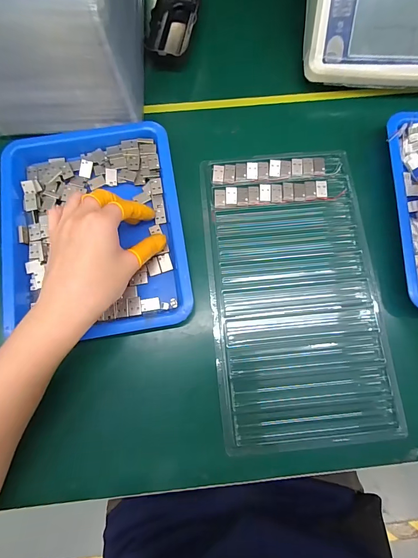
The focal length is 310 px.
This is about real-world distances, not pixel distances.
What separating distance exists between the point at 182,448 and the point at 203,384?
2.33 inches

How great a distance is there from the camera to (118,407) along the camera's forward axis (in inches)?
11.83

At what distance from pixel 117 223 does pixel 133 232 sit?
6.2cm

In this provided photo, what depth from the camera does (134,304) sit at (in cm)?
30.6

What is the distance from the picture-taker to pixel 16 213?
31.1cm

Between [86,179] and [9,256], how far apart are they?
110mm

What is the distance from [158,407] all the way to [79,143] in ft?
0.957

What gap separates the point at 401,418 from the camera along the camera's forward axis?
28.5 cm

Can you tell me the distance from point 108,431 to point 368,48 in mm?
471

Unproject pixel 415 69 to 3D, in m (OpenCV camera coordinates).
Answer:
(0.225, -0.229, 0.324)

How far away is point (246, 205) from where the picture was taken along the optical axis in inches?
12.80

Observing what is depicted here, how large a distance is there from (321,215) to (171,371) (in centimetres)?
22.3

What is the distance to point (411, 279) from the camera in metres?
0.287

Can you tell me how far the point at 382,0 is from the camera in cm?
30.0

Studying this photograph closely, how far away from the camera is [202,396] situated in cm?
30.0

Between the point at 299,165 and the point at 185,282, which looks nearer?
the point at 185,282

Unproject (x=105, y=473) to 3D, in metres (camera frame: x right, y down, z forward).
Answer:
(-0.094, 0.175, 0.286)

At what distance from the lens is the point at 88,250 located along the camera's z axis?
237 millimetres

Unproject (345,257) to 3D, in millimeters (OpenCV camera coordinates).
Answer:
(141, -22, 315)
